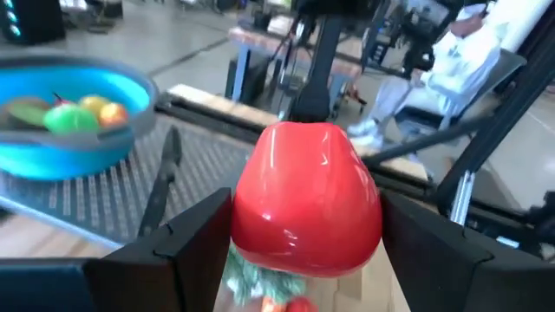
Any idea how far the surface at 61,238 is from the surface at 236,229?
Taking depth into account, the surface at 61,238 and the surface at 236,229 are 42.1 centimetres apart.
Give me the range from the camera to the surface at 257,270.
Measured from the camera, the surface at 257,270 is 29.6 centimetres away.
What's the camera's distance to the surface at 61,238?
Looking through the camera, the surface at 61,238 is about 38.7 centimetres away.
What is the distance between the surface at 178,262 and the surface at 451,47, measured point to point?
Going straight from the surface at 178,262 to the surface at 451,47 covers 212.2 centimetres.
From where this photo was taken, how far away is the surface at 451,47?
The surface at 451,47 is at a depth of 173.2 centimetres.
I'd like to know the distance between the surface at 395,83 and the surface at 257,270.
Taking depth into account, the surface at 395,83 and the surface at 257,270 are 188.0 centimetres apart.
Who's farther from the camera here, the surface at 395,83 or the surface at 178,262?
In terms of distance to the camera, between the surface at 395,83 and the surface at 178,262 the larger belongs to the surface at 395,83.
